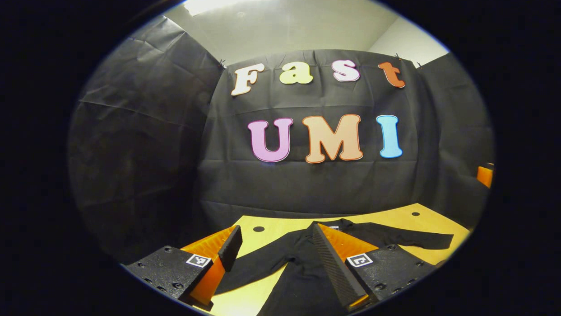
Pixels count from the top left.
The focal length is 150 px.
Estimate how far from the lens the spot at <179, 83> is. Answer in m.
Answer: about 0.569 m
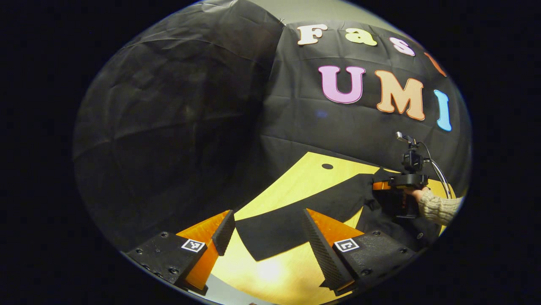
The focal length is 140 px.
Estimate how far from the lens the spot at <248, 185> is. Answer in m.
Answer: about 0.948 m
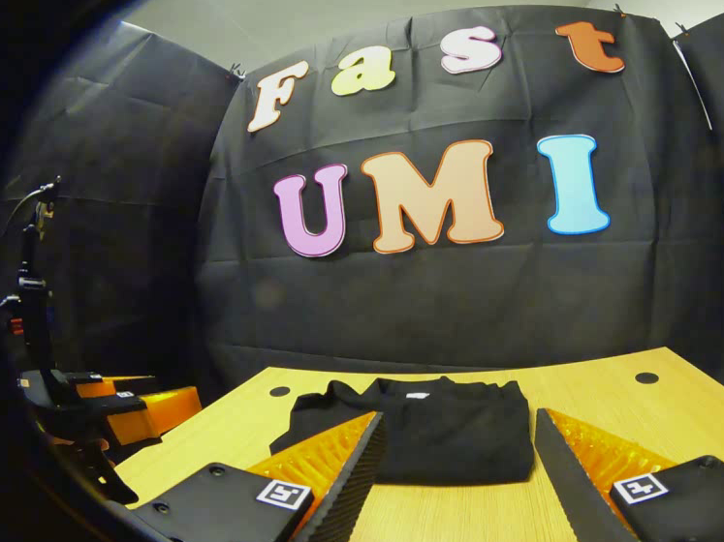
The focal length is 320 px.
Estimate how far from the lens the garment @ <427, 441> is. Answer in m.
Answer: about 0.363 m
